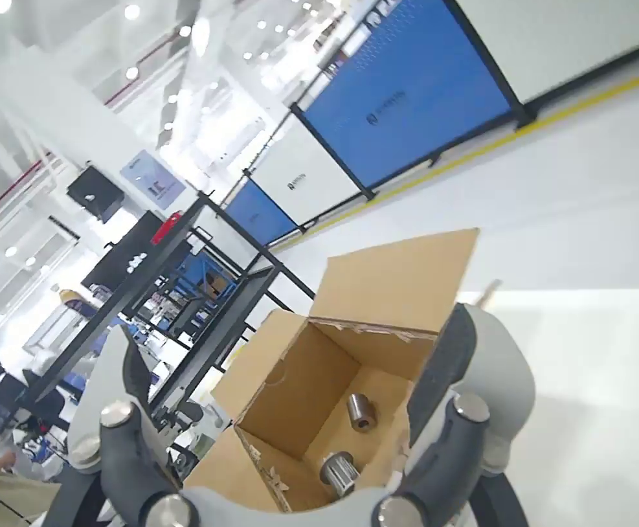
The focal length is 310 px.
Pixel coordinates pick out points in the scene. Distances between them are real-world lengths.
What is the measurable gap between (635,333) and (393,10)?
7.668 feet

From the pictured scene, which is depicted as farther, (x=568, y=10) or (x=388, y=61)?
(x=388, y=61)

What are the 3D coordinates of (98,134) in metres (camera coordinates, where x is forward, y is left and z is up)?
(3.681, 2.686, 1.545)

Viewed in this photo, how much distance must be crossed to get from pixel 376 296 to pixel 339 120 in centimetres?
263.9

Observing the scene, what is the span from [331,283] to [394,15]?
85.95 inches

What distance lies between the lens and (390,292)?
42.3cm

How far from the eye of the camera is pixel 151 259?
968mm

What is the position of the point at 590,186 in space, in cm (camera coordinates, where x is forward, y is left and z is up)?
(134.9, -111.3, 31.5)

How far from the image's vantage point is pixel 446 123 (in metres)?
2.365

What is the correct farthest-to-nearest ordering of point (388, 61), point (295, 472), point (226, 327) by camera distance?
1. point (388, 61)
2. point (226, 327)
3. point (295, 472)

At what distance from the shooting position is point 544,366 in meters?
0.378

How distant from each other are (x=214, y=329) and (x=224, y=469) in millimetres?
839

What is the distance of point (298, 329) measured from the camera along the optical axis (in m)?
0.552

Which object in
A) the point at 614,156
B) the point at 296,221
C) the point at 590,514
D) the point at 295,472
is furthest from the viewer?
the point at 296,221

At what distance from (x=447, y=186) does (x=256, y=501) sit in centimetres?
228.7

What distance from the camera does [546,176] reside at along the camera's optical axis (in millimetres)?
1594

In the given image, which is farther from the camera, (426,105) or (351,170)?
(351,170)

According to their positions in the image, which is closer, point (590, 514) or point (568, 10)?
point (590, 514)

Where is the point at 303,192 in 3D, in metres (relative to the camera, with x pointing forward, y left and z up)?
(3.668, 0.223, 0.757)

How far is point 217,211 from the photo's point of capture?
3.369ft

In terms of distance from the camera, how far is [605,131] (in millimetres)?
1502

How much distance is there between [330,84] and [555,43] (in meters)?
1.479

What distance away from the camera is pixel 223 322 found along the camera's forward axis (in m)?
1.157
